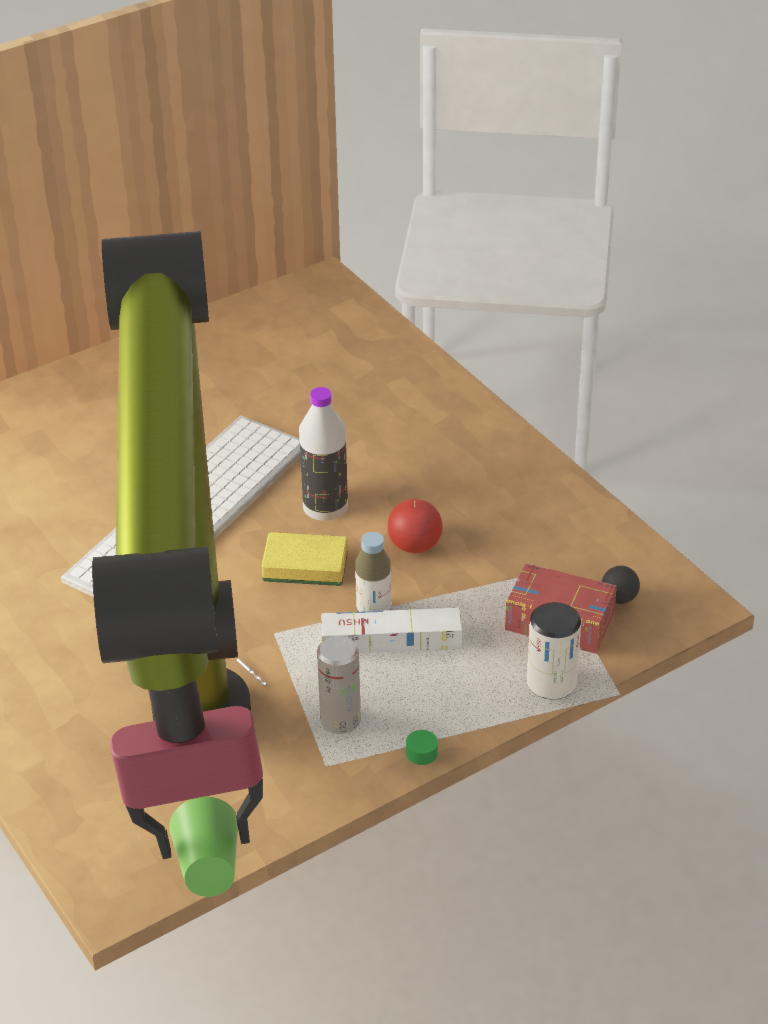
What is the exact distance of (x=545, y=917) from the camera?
3410 millimetres

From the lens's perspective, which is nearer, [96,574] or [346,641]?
[96,574]

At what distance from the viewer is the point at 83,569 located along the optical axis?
2761 millimetres

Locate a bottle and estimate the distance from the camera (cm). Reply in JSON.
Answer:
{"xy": [373, 575], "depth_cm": 263.2}

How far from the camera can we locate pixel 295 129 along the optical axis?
3181 millimetres

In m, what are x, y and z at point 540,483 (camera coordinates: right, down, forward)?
(0.234, -0.043, 2.917)

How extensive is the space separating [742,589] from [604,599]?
4.775 ft

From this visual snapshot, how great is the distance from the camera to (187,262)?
2063 mm

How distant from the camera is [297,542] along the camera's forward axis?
2.779m

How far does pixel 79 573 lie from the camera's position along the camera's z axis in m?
2.755

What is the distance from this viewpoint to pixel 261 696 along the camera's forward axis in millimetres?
2593

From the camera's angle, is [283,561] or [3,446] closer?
[283,561]

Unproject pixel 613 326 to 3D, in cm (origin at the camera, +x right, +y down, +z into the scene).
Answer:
(55.6, -45.0, 474.0)

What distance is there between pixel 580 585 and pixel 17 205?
104.0 cm

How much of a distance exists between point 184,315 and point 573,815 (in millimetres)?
1806

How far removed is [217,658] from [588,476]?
741 millimetres

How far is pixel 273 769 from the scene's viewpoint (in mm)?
2496
